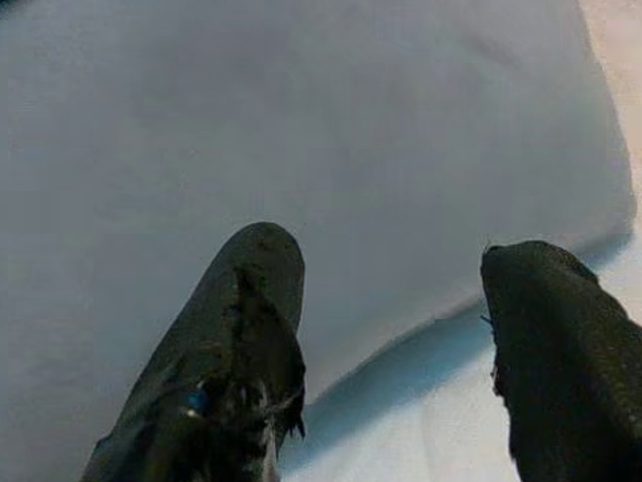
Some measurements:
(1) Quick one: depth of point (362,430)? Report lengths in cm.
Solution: 26.3 cm
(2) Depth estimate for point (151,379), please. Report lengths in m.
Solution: 0.066 m
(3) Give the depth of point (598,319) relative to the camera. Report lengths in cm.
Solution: 6.8 cm
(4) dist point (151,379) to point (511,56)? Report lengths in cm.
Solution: 21.2 cm
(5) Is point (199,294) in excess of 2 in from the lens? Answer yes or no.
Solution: Yes
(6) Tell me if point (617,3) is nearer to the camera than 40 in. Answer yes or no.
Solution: Yes
